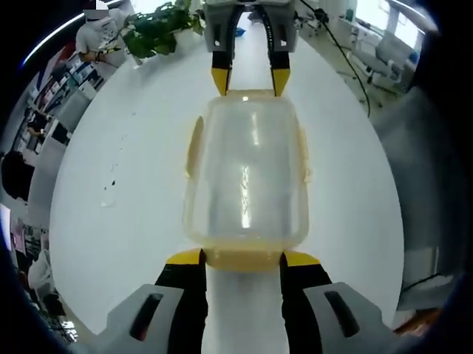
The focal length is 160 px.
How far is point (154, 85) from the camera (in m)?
0.39
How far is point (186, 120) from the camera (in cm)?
29.6
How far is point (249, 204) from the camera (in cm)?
18.7
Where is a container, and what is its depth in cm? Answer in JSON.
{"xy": [247, 209], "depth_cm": 18.5}
